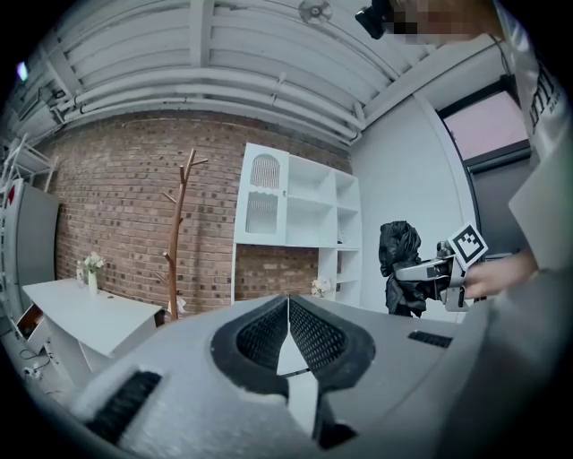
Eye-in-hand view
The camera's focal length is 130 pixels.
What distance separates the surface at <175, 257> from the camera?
The surface at <175, 257> lies at roughly 513 mm from the camera.
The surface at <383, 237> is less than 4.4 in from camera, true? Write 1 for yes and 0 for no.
0
